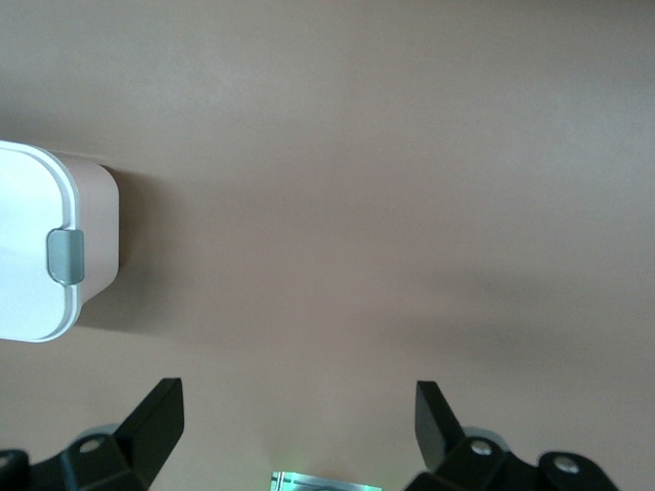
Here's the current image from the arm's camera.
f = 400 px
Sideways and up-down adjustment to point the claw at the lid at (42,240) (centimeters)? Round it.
31 centimetres left, then 3 centimetres up

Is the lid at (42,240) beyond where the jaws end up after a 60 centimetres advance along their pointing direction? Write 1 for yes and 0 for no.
0

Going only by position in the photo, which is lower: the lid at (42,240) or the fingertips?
the fingertips

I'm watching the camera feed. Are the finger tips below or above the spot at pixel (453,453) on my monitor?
above

